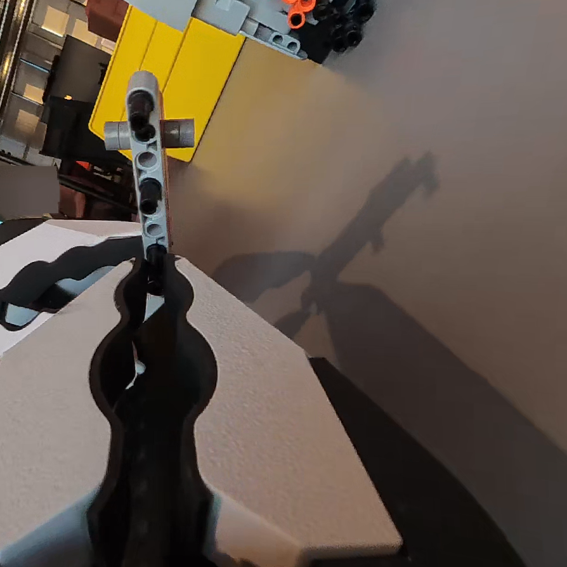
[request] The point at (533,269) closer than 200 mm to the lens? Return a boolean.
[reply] true
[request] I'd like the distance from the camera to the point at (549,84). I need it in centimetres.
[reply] 14.1 cm
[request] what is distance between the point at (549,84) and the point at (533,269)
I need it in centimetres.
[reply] 4.7 cm
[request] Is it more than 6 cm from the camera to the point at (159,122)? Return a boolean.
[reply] true
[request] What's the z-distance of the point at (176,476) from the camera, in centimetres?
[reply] 20.8 cm
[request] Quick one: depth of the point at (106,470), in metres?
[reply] 0.069 m
